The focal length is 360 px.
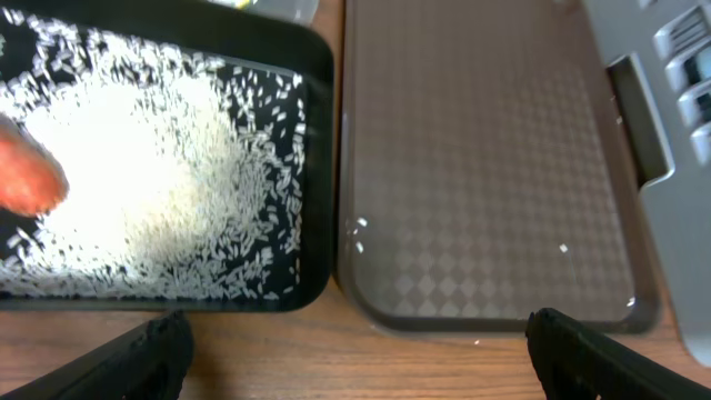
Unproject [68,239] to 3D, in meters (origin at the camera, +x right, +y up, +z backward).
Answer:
(-0.157, -0.021, -0.193)

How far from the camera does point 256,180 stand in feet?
0.787

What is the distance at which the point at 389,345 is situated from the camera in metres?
0.236

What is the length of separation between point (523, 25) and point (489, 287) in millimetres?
304

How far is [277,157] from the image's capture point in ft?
0.821

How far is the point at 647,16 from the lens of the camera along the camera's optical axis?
388mm

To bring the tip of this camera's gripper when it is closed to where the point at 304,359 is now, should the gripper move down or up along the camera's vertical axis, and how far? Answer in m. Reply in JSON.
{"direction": "down", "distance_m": 0.062}

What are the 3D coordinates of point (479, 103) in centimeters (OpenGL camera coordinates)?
(11.3, 9.0, -33.6)

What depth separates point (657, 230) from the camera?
1.171 feet

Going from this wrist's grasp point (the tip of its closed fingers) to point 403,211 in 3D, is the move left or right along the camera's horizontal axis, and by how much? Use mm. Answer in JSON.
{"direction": "right", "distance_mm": 35}

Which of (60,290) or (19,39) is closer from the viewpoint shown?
(60,290)

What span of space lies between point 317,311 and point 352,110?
0.501ft

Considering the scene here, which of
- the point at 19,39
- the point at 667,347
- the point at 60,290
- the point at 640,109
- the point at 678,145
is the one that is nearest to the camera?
the point at 60,290

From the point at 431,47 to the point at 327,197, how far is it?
195 mm

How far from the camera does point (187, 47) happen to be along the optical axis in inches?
9.95

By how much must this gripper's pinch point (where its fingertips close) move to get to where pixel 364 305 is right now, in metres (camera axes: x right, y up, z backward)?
(0.005, -0.034, -0.141)

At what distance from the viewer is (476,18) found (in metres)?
0.376

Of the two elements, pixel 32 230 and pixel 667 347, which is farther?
pixel 667 347

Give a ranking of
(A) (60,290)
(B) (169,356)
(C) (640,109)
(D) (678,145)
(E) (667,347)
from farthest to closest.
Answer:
(C) (640,109), (D) (678,145), (E) (667,347), (A) (60,290), (B) (169,356)

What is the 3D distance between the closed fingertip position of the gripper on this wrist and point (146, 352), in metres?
0.048

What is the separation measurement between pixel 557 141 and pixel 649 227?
12.7 centimetres

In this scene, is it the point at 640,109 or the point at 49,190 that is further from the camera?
the point at 640,109

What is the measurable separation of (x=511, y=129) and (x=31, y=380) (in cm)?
37.8

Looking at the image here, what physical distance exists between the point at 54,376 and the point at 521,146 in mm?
353

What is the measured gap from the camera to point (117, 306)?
0.185 metres

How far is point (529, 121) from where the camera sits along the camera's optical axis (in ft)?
1.155

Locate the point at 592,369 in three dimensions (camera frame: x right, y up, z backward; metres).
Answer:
(0.047, -0.034, -0.072)
